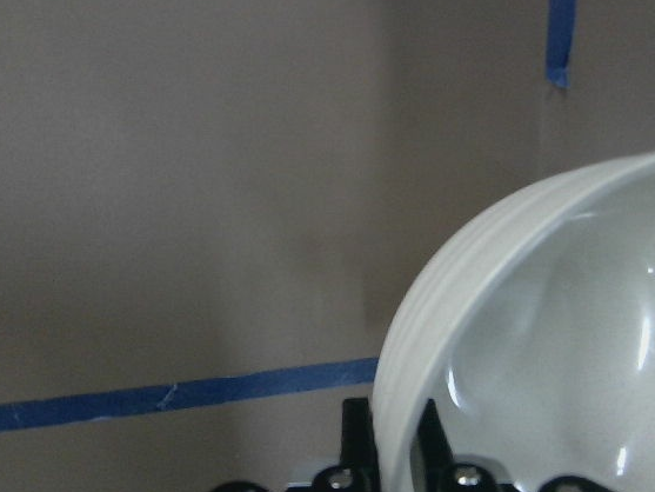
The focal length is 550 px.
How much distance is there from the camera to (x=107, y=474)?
19.3 cm

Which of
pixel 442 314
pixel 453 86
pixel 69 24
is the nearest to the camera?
pixel 442 314

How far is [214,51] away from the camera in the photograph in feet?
0.539

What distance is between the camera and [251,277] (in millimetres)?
183

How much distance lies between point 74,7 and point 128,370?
11.3 centimetres

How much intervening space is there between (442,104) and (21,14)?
12.7 centimetres

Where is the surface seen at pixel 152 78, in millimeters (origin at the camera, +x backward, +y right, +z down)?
(-164, -52, -50)

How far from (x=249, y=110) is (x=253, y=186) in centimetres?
2.4

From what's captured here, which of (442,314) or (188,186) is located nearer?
(442,314)

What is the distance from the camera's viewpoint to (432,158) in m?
0.183

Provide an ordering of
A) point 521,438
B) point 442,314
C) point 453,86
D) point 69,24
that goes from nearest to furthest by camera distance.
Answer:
point 442,314, point 69,24, point 453,86, point 521,438

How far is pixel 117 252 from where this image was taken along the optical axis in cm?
17.5

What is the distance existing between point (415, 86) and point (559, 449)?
0.464 ft

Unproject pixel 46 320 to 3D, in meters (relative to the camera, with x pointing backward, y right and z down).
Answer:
(-0.177, -0.089, 0.024)

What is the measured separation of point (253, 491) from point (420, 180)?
0.372 feet

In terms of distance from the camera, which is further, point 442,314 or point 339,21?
point 339,21

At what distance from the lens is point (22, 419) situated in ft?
0.601

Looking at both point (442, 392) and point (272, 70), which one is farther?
point (442, 392)

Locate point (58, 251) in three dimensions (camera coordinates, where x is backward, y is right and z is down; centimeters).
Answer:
(-17.2, -8.3, 0.2)

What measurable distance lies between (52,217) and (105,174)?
21 millimetres

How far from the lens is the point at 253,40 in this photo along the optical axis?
0.165m

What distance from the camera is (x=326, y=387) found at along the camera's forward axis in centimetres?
19.8

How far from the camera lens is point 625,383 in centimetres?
19.8
